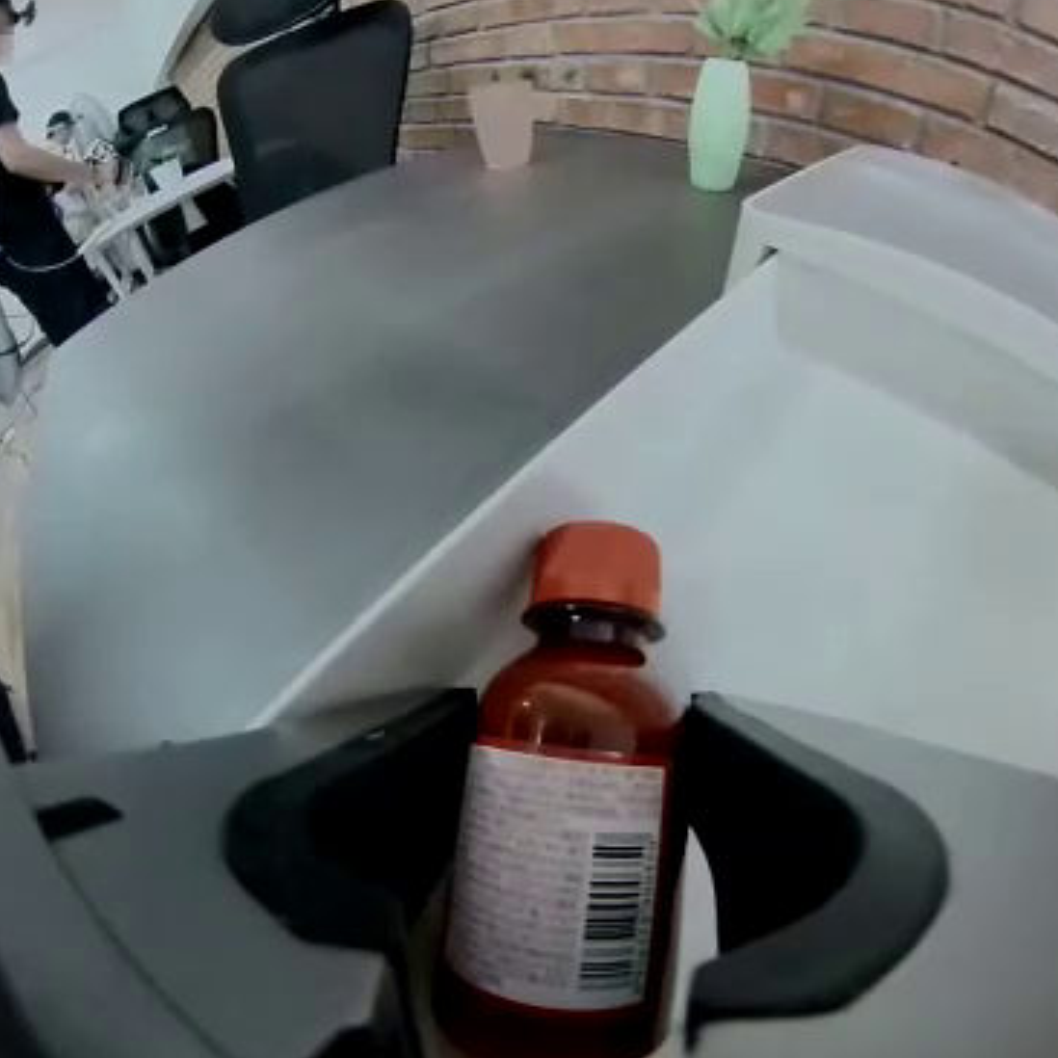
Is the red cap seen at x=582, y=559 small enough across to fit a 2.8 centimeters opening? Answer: yes
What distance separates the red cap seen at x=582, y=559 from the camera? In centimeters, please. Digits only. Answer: 8.7
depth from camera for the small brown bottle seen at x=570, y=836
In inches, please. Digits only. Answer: 2.6
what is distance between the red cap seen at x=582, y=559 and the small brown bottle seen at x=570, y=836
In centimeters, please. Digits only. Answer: 5.3
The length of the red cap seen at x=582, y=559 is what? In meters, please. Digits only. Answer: 0.026
